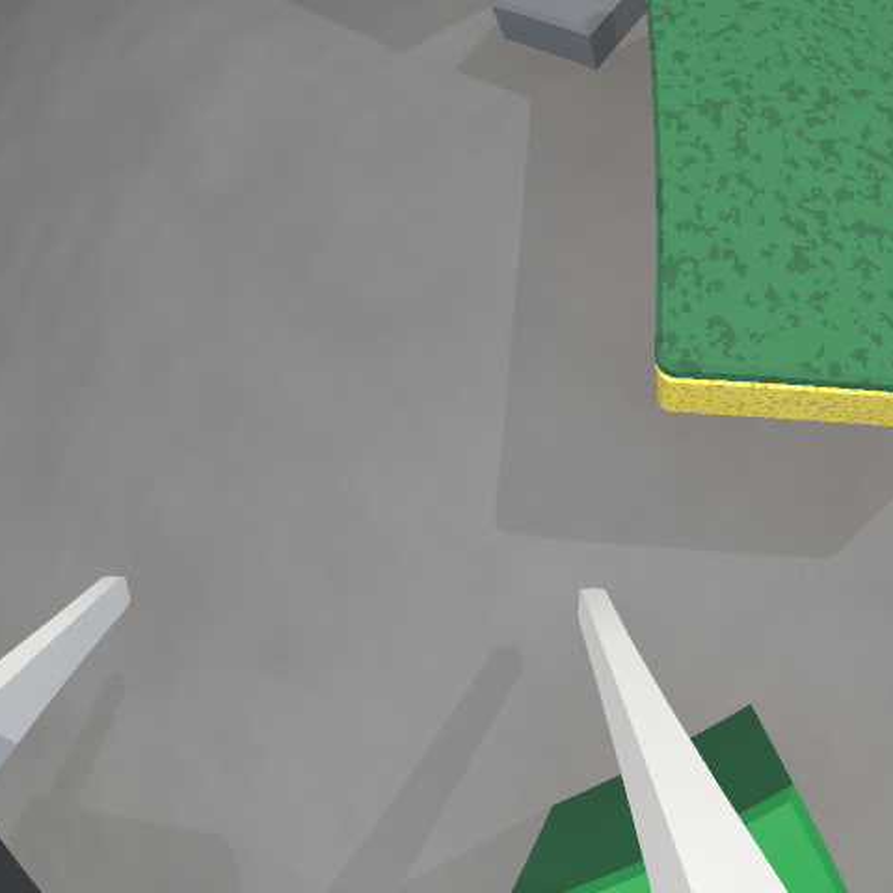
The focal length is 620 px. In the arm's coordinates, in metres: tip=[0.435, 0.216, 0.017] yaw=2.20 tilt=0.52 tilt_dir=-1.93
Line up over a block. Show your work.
Block: pixel (570, 26)
Where the gripper would land: (406, 589)
Error right in the image ≈ 0.042 m
Error up in the image ≈ 0.123 m
Image right, in the arm's axes = (cos(yaw), sin(yaw)) = (cos(2.20), sin(2.20)) = (-0.589, 0.808)
Image up, in the arm's axes = (-sin(yaw), cos(yaw)) = (-0.808, -0.589)
Move = error right × image right + error up × image up = 0.042 × (-0.589, 0.808) + 0.123 × (-0.808, -0.589) = (-0.124, -0.039) m
Goal = tip + move = (0.435, 0.216) + (-0.124, -0.039) = (0.311, 0.177) m
Length of the move = √((-0.124)² + (-0.039)²) = 0.130 m
Lined up to begin with (within 0.02 m)? 0.130 ≥ 0.02, so no
